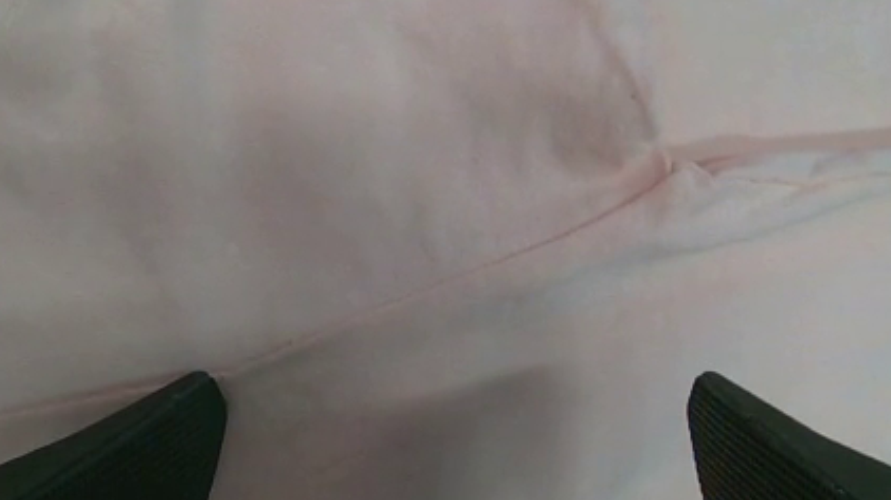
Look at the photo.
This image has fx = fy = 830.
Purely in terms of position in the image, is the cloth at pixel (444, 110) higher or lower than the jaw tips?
higher

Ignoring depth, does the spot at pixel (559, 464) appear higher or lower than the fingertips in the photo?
lower

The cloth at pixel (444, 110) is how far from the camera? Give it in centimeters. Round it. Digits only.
17

